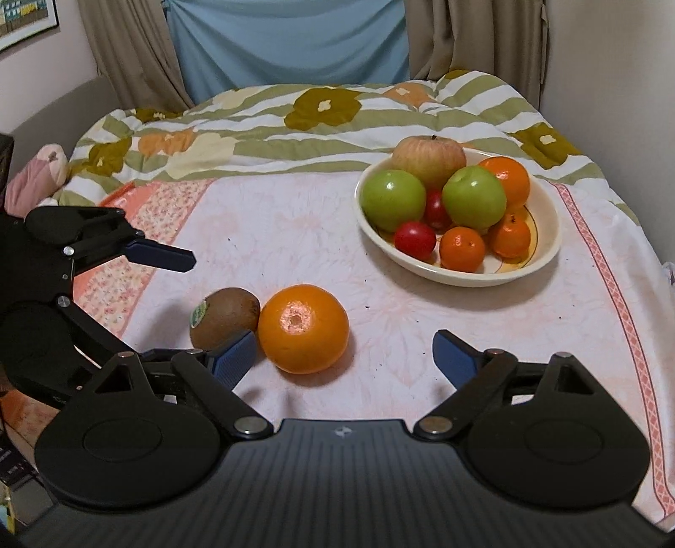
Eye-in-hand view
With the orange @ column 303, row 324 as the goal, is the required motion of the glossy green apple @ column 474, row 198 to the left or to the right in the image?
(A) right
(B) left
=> (B) left
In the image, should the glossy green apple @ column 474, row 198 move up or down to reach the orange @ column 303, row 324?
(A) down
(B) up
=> (A) down
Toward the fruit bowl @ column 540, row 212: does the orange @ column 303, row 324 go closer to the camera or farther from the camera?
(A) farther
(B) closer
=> (A) farther
